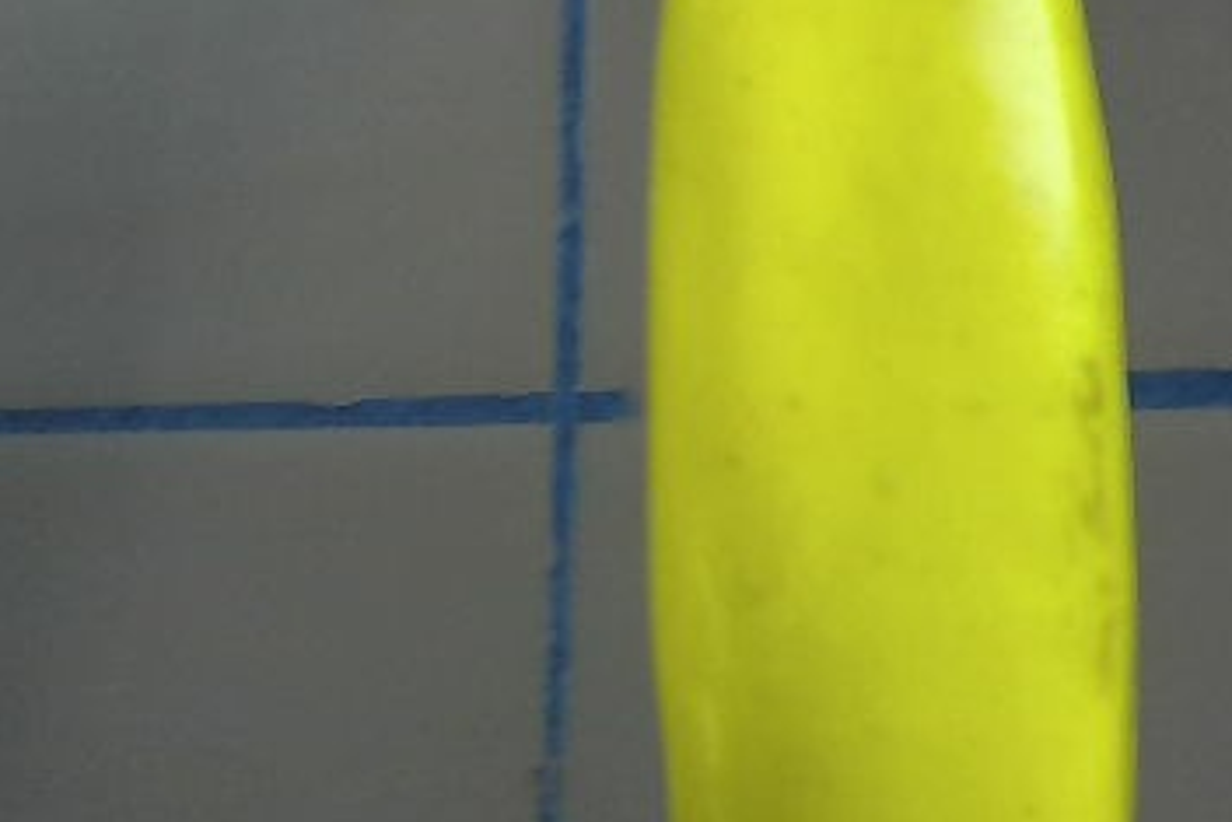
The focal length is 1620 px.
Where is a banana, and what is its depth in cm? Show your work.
Pixel: (887, 306)
Edge pixels: (649, 328), (1121, 328)
Apparent size = 1121 - 649 = 472 px
True size: about 3.6 cm
Distance from the camera = focal length * true size / apparent size = 1620 * 3.6 / 472 = 12.4 cm
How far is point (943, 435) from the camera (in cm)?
11.2
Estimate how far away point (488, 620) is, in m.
0.50
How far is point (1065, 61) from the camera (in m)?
0.12
